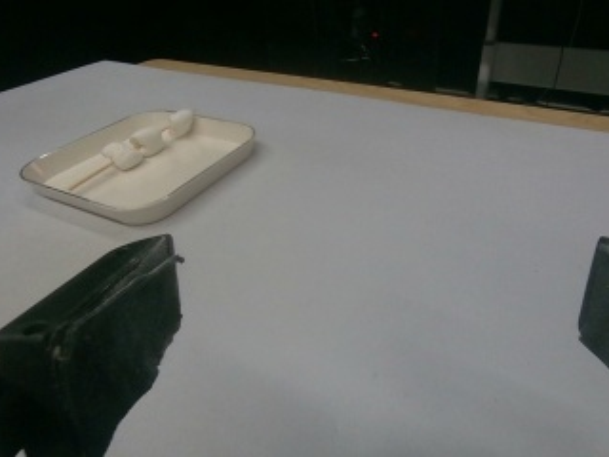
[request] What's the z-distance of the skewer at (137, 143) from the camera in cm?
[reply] 38.6
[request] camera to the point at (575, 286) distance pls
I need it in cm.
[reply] 21.6
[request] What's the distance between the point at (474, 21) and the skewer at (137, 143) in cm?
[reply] 156.9
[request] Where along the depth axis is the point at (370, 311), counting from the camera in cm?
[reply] 21.7
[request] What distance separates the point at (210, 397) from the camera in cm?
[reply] 18.7
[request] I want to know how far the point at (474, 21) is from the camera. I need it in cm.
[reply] 152.9
